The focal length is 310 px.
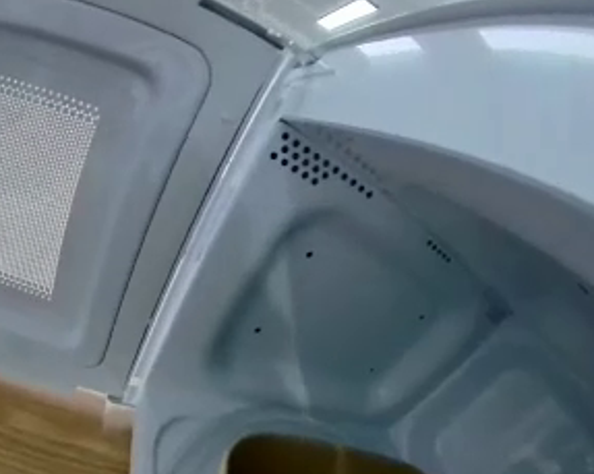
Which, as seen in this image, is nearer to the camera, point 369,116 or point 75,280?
point 369,116

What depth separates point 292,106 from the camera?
134 mm

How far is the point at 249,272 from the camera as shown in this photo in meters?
0.164

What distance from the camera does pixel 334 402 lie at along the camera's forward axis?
0.243 m

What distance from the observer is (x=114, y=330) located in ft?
0.515

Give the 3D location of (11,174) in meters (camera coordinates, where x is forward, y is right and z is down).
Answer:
(0.123, -0.137, -0.042)

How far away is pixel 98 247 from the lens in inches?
5.66

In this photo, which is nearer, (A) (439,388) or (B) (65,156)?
(B) (65,156)

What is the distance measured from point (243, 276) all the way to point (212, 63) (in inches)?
3.95

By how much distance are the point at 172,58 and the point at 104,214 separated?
0.253 feet

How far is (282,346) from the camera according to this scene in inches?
8.28

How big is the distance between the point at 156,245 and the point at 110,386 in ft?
0.356

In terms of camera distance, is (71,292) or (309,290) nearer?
(71,292)

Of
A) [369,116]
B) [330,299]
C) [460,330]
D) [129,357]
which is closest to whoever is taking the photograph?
[369,116]

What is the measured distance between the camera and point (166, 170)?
140 millimetres

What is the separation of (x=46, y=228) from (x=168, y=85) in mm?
94

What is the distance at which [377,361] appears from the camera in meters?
0.250

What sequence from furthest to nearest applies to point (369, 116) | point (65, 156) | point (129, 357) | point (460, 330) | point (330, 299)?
point (460, 330) > point (330, 299) > point (129, 357) > point (65, 156) > point (369, 116)

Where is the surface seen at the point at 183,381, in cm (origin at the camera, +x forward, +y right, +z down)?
(17.5, -7.3, 9.0)

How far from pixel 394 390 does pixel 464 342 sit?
0.251ft

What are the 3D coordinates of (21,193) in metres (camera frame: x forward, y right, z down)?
(0.128, -0.135, -0.032)

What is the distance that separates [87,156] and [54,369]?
13.8 centimetres

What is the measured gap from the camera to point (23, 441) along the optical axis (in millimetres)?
119
